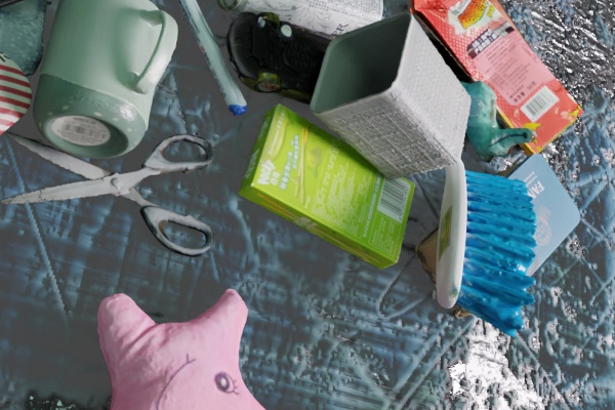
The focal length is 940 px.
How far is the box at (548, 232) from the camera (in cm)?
90.4
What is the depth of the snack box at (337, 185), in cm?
82.4
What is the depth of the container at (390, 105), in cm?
81.0
